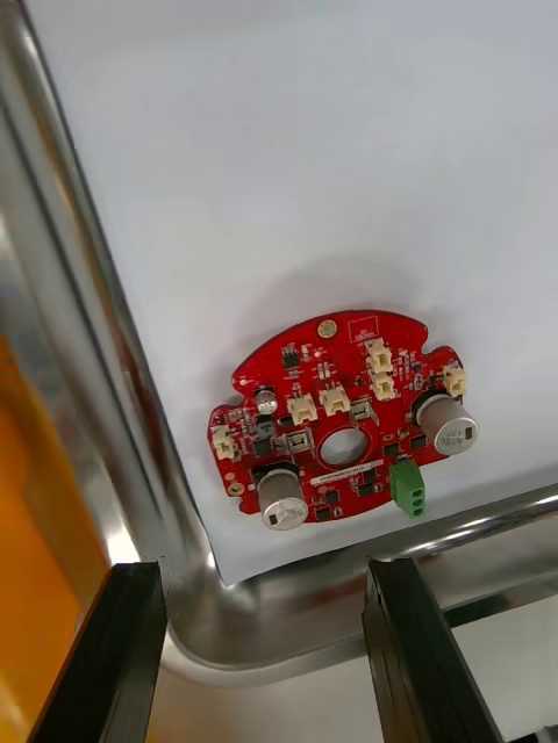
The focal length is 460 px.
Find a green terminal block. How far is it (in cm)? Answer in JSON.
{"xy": [406, 483], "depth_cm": 16.8}
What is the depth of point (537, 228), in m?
0.158
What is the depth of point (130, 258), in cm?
14.1
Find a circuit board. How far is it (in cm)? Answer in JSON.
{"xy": [293, 392], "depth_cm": 14.9}
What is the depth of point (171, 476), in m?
0.164
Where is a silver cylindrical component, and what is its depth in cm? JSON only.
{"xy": [281, 502], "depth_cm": 15.3}
